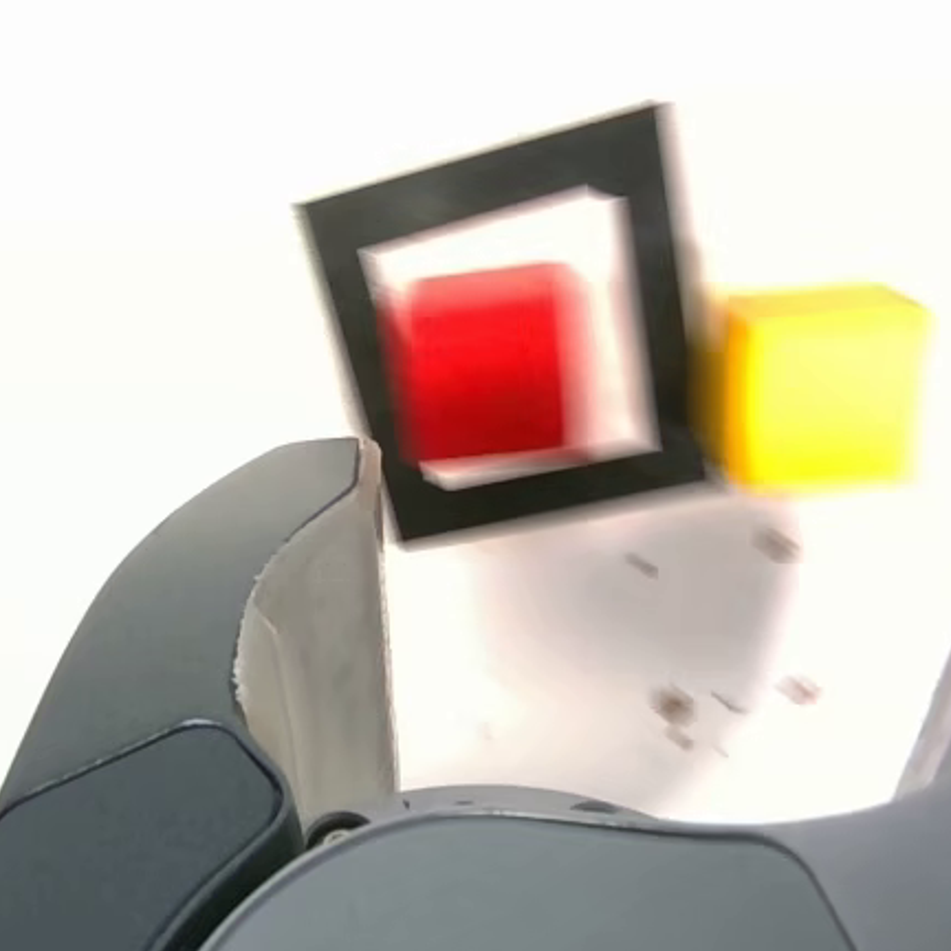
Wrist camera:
[request] For a product photo, which of the square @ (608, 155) or the yellow cube @ (809, 379) would fit in the smaller light tent?
[reply] the yellow cube
[request] Scanning upward from the bottom edge of the image, which of the square or the yellow cube @ (809, 379) do you hit first?
[reply] the yellow cube
[request] If the square were laid flat and centered on top of the yellow cube @ (809, 379), would it overhang the edges?
[reply] yes
[request] In a left-right mirrored copy of the photo, which side of the yellow cube @ (809, 379) is the square on, left or right?
[reply] right
[request] In image pixel coordinates, with x growing rightward, does the square have a larger x value than the yellow cube @ (809, 379)?
[reply] no
